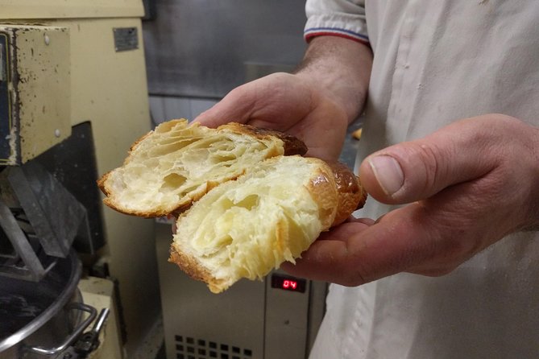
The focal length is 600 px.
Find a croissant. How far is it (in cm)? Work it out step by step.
Pixel: (233, 197)
Opposite edges: (100, 180), (358, 207)
Apparent size = √((358 − 100)² + (207 − 180)²) = 259 px
Real size ≈ 13.0 cm
Distance = focal length × real size / apparent size = 600 × 13.0 / 259 = 30.1 cm
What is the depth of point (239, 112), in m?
0.38
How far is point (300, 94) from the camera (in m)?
0.39
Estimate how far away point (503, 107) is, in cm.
32.2
